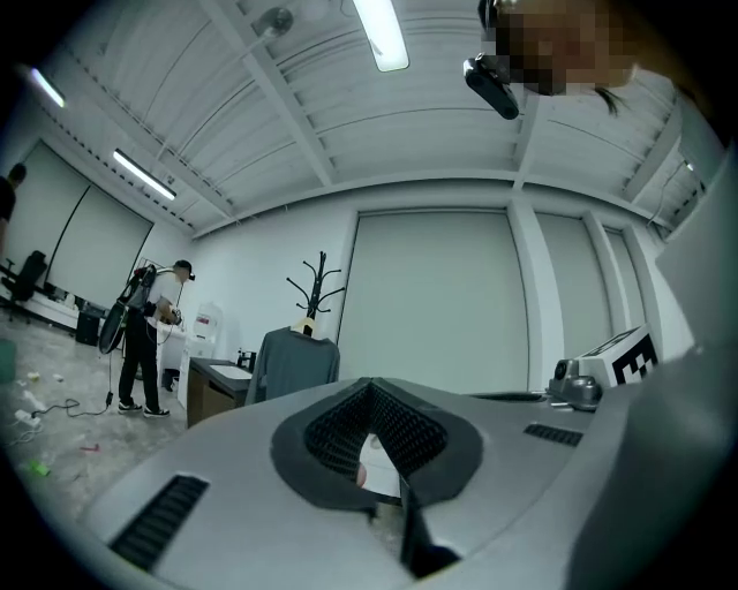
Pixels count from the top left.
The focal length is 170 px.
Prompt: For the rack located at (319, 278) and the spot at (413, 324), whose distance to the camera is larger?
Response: spot at (413, 324)

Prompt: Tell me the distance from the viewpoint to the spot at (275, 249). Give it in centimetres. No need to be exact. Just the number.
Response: 197

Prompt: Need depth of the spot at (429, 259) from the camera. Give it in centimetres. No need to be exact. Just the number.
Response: 158

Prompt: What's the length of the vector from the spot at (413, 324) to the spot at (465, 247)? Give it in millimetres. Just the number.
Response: 900

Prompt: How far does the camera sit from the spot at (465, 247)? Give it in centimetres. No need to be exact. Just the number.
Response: 152

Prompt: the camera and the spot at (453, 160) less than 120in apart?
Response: yes

